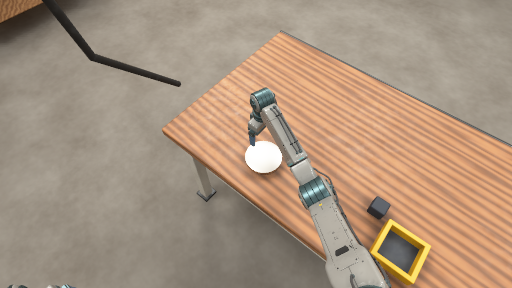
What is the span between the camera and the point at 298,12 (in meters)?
3.19

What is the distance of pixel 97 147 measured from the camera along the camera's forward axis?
223.1 cm

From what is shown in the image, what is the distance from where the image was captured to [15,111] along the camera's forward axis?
2.42 metres

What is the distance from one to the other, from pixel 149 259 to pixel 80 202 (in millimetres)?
655

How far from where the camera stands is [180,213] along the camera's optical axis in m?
1.95

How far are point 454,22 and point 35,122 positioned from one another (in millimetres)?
4116

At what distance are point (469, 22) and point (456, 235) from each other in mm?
2994

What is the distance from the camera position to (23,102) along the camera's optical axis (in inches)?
97.23

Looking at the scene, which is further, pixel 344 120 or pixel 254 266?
pixel 254 266

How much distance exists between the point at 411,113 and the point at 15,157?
267.5 centimetres

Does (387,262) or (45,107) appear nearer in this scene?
(387,262)

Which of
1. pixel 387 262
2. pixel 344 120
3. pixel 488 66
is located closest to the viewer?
pixel 387 262

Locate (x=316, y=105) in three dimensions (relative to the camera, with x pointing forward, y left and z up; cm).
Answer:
(145.5, -30.1, 19.2)

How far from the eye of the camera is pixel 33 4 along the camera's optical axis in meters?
2.77

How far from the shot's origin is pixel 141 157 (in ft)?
7.17

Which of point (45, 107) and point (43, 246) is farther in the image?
point (45, 107)

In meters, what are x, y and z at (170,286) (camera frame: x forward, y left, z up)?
(1.714, 0.502, -0.836)

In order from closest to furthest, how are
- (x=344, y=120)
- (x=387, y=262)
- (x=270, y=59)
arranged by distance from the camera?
(x=387, y=262) < (x=344, y=120) < (x=270, y=59)

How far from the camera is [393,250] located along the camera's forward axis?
42.17 inches

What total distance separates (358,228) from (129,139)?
1831mm

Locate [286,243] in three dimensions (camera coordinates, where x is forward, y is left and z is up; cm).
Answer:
(185.2, -19.3, -63.1)

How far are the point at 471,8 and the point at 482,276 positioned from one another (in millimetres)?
3368

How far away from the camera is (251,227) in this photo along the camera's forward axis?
1.91m
